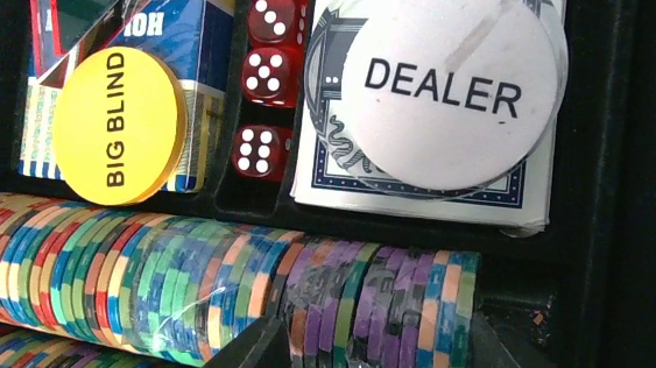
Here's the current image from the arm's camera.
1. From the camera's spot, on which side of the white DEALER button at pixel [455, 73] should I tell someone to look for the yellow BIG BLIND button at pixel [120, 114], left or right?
Left
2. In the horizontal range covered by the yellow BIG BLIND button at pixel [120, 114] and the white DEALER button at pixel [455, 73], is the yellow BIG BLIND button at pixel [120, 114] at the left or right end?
Left
